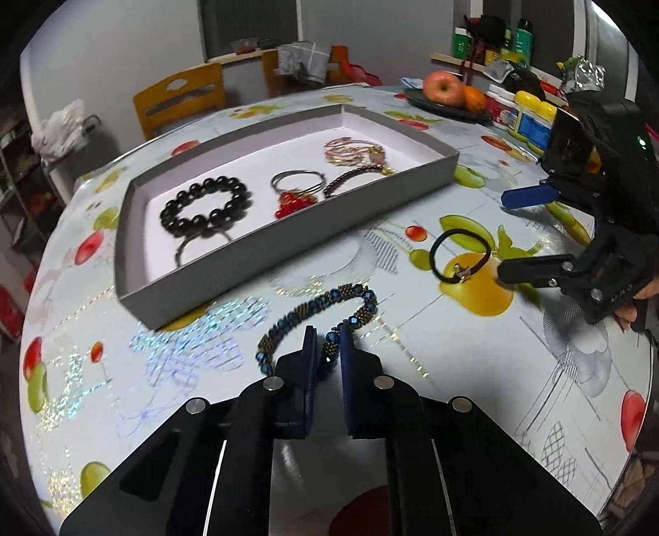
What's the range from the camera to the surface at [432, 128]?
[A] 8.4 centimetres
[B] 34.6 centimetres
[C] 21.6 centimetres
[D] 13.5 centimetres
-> B
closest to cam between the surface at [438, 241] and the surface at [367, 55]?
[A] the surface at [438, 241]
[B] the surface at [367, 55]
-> A
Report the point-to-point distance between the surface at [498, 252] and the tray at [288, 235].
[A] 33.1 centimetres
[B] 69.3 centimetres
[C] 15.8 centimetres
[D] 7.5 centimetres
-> C
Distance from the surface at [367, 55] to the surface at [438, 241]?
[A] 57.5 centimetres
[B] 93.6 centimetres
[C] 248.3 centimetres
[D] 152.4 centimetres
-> D
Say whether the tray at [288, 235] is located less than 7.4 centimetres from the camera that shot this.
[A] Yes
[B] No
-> B
